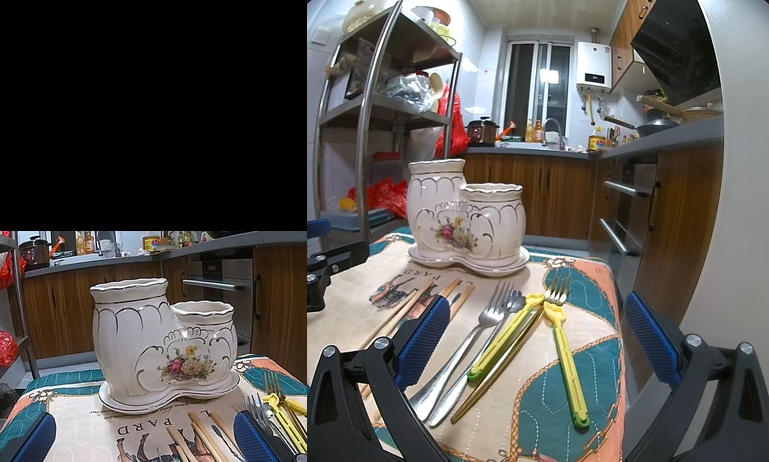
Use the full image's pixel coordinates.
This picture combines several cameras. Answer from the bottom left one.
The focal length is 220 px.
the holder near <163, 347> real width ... 16.1 cm
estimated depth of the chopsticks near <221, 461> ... 17.9 cm
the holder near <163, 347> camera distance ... 22.4 cm
